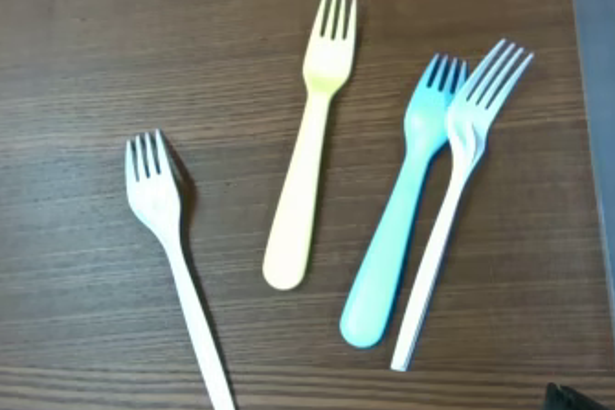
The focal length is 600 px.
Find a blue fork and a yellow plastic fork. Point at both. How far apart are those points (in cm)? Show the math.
Blue fork: at (377, 278), depth ≈ 30.3 cm
Yellow plastic fork: at (333, 35), depth ≈ 32.6 cm
Difference in the image plane ≈ 13.1 cm
Depth difference = 32.6 - 30.3 = 2.3 cm
Straight-line distance = sqrt(difference in the image plane^2 + depth difference^2) = sqrt(13.1^2 + 2.3^2) = 13.3 cm
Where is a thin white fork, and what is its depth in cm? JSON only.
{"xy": [153, 193], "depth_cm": 32.2}
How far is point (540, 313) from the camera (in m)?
0.29
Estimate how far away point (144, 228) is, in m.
0.34
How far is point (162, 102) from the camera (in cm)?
34.4
